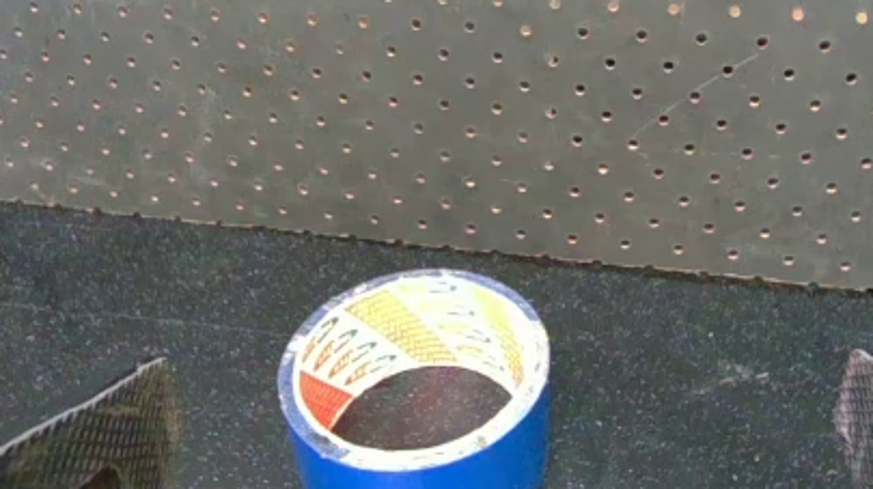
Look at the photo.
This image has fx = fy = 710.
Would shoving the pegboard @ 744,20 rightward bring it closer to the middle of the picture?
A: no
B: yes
A
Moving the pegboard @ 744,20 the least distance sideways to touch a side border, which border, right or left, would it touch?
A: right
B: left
A
